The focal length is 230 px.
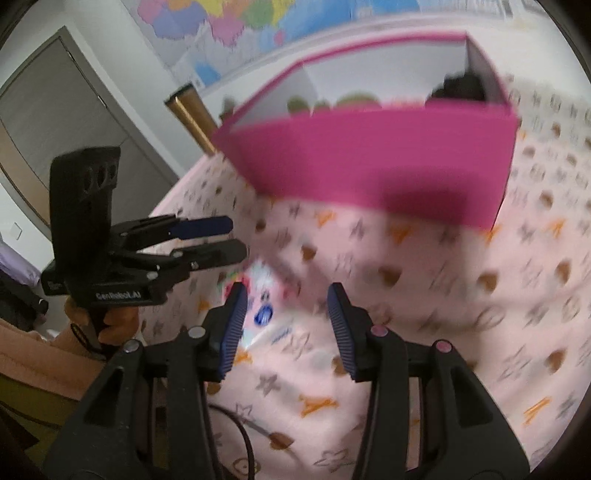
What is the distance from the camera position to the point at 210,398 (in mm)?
150

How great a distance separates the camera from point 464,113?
77 mm

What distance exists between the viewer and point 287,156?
0.198m

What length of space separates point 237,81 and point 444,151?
1.852ft

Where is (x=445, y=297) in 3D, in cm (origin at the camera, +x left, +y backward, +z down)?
(-10.7, -12.1, 4.4)

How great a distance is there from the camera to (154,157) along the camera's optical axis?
124.5 centimetres

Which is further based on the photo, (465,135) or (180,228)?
(180,228)

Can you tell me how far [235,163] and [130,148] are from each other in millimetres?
1326

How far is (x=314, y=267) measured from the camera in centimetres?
19.2

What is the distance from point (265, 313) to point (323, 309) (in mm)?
44

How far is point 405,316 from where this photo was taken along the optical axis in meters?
0.129

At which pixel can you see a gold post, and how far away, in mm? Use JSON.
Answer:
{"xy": [192, 115], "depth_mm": 444}

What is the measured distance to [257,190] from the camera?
29.9 cm

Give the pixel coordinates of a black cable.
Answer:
[245,436]

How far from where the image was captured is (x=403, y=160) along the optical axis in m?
0.130

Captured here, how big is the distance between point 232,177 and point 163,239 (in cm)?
21.9

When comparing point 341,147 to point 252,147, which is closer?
point 341,147

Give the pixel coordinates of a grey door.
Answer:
(55,111)

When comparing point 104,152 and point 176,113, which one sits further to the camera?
point 176,113

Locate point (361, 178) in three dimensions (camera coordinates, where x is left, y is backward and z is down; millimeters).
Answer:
(-59, -171, -42)
